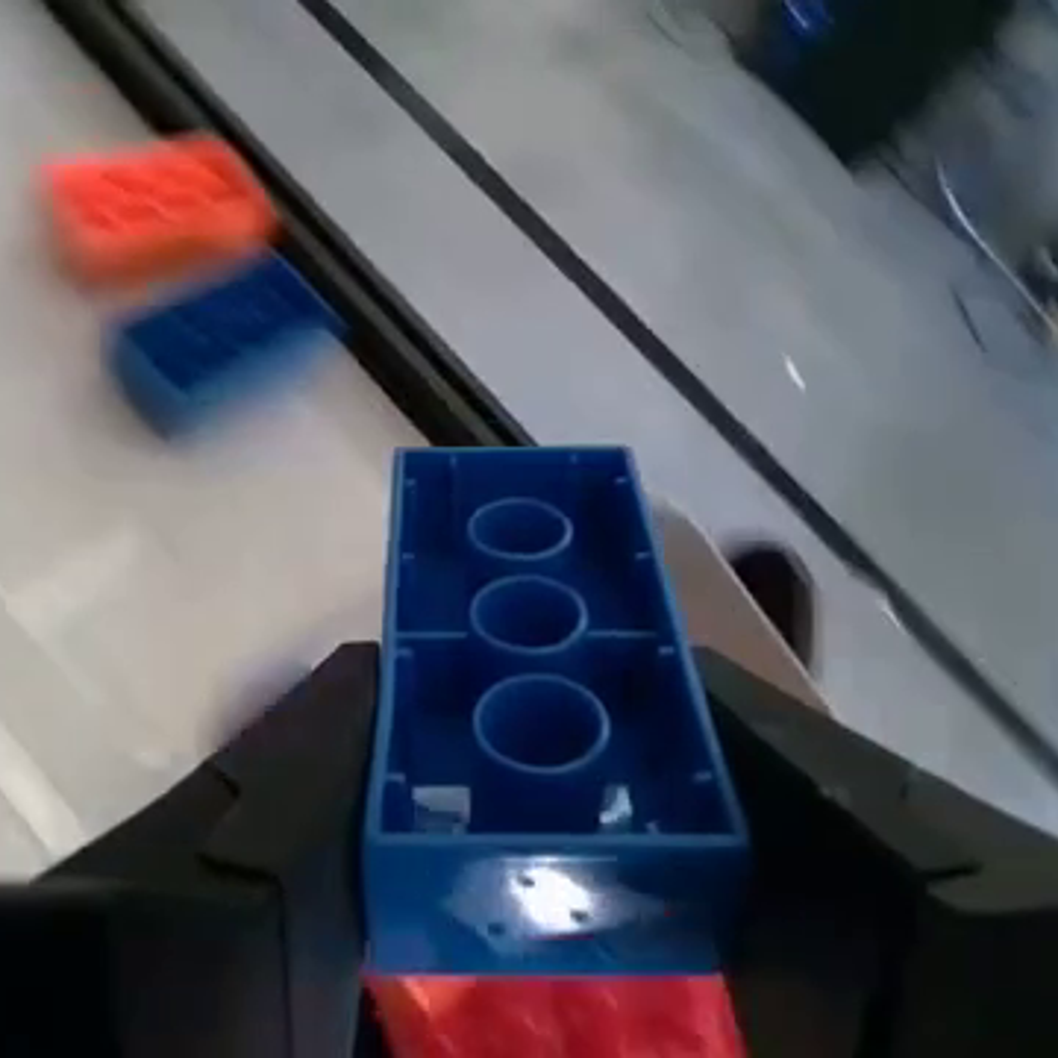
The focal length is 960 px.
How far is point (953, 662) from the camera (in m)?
1.687
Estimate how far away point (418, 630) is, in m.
0.108
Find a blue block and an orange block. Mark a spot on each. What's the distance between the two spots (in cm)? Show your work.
Blue block: at (530, 841), depth ≈ 7.8 cm
Orange block: at (157, 207), depth ≈ 30.2 cm
Difference in the image plane ≈ 15.7 cm
Depth difference = 30.2 − 7.8 = 22.4 cm
Total distance = √(difference in the image plane² + depth difference²) = √(15.7² + 22.4²) = 27.4 cm
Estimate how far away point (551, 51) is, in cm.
224.7
